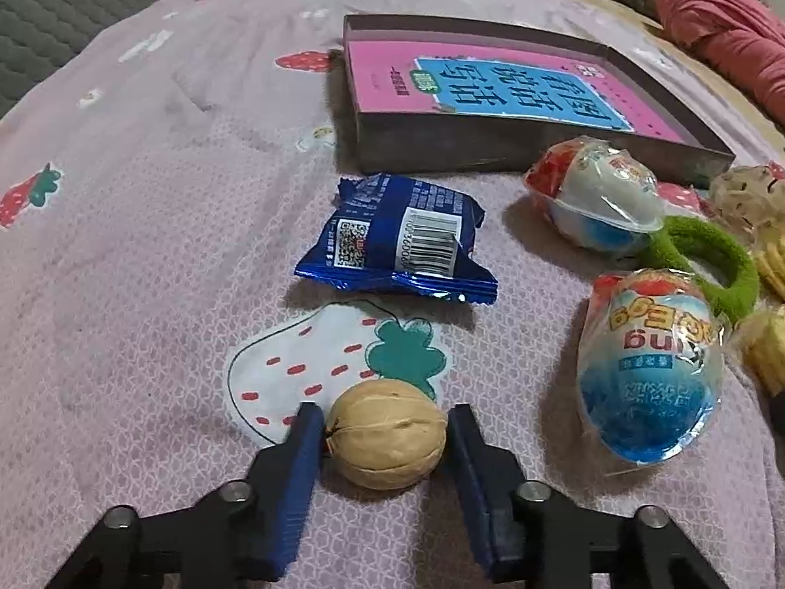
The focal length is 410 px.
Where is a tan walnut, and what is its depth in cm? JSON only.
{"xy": [388, 432], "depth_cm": 10.2}
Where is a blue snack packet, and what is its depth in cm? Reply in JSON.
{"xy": [396, 241], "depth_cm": 14.1}
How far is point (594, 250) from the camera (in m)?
0.167
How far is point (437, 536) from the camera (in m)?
0.099
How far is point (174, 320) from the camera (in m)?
0.137
